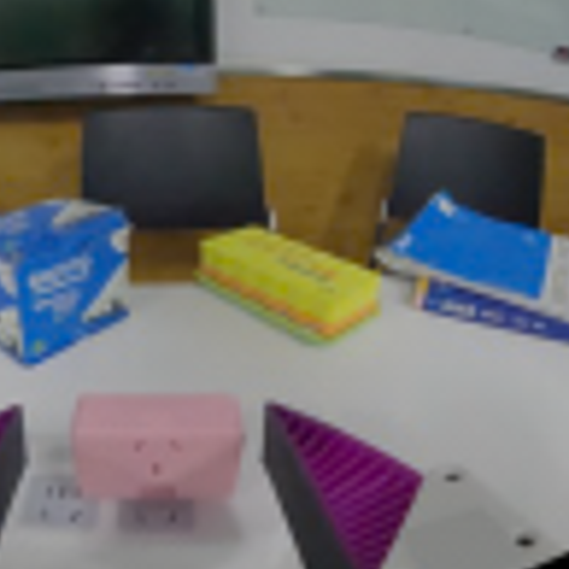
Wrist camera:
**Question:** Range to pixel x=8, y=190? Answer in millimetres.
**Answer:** Approx. 1291 mm.

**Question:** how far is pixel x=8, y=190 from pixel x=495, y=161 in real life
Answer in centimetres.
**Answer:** Approx. 136.0 cm.

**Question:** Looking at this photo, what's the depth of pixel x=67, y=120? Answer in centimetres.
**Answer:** Approx. 125.5 cm.

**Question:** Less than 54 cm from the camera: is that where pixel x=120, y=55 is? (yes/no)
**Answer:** No.

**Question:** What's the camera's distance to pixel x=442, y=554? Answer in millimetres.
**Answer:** Approx. 86 mm.

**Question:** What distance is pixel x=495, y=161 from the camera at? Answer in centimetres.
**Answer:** Approx. 126.6 cm.

